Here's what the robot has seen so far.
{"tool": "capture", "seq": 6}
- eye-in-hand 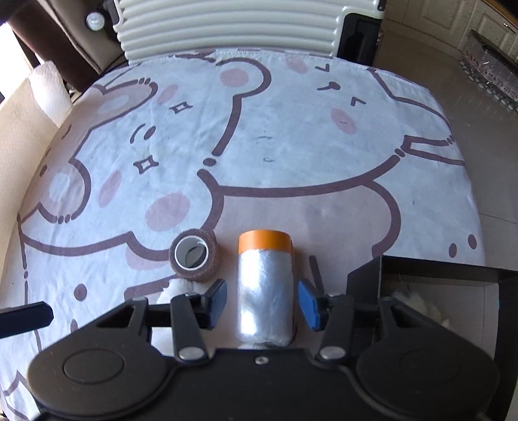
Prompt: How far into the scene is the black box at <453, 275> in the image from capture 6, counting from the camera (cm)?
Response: 16.5

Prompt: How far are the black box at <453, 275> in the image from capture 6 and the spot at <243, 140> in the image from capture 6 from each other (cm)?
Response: 26.5

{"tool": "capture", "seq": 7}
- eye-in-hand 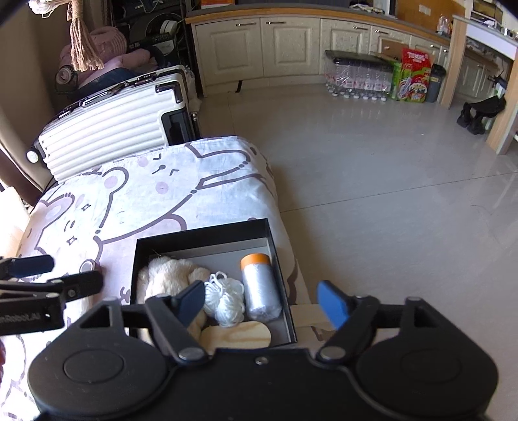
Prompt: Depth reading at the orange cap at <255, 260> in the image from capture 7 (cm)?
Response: 33.1

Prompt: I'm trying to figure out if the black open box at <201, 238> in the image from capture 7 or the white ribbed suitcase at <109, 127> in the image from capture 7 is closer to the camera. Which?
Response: black open box

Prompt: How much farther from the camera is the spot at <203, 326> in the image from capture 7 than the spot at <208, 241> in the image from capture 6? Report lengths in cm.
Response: 8.5

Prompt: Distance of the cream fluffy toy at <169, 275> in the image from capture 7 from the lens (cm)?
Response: 28.8

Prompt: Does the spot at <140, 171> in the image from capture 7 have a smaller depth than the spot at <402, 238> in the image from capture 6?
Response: No

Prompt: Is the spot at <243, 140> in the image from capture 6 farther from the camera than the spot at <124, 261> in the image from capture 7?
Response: No

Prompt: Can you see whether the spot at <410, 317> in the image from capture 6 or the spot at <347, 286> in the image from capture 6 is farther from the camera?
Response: spot at <347, 286> in the image from capture 6

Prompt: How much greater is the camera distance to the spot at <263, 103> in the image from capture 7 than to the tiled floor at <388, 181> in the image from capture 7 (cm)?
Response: 41.6

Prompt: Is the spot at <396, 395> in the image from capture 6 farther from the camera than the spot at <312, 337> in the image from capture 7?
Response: No

